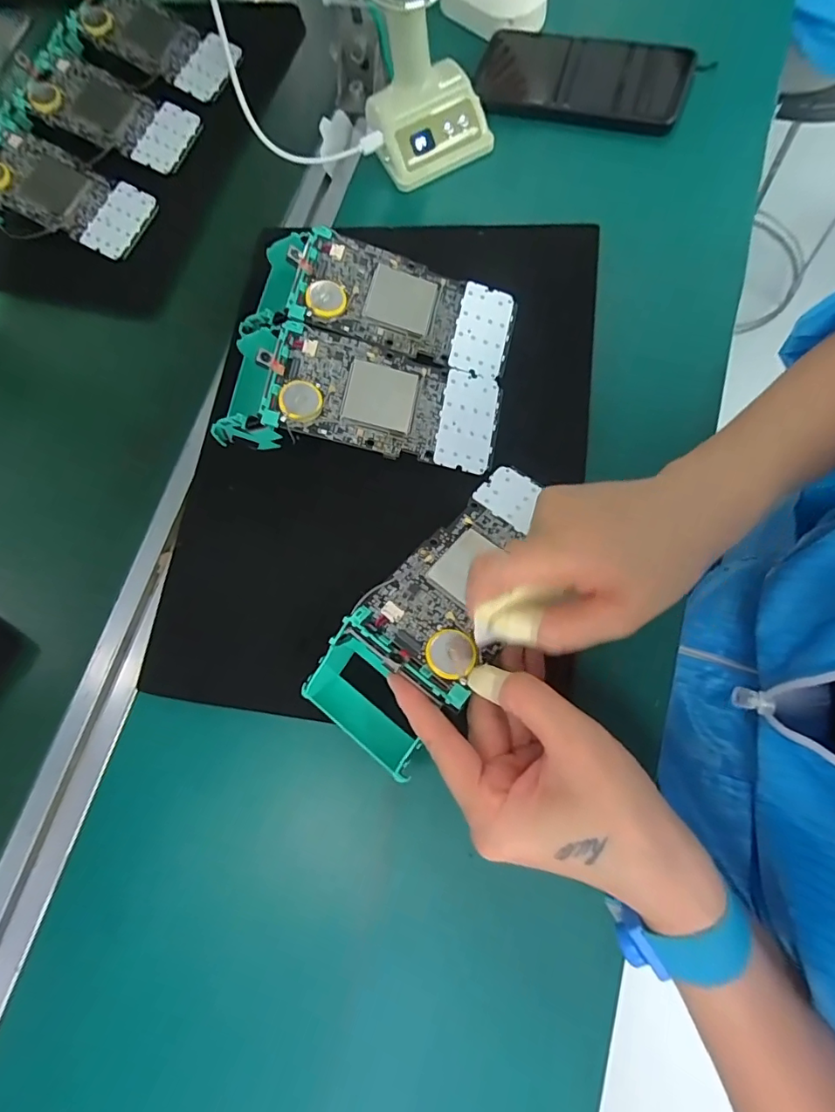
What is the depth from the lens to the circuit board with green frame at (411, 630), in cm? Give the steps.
Edges: (541, 488), (345, 733)
Actual size across the view: about 16.8 cm
Size in pixels = sqrt((541 - 345)^2 + (733 - 488)^2) = 314 px
Focal length: about 510 px
Distance from the camera = focal length * actual size / size in pixels = 510 * 16.8 / 314 = 27.3 cm
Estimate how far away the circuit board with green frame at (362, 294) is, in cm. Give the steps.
Edges: (268, 274), (513, 322)
Actual size across the view: about 15.8 cm
Size in pixels = sqrt((513 - 268)^2 + (322 - 274)^2) = 250 px
Distance from the camera = focal length * actual size / size in pixels = 510 * 15.8 / 250 = 32.2 cm
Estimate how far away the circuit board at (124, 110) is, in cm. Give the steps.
Edges: (31, 81), (187, 151)
Actual size across the view: about 14.6 cm
Size in pixels = sqrt((187 - 31)^2 + (151 - 81)^2) = 171 px
Distance from the camera = focal length * actual size / size in pixels = 510 * 14.6 / 171 = 43.5 cm
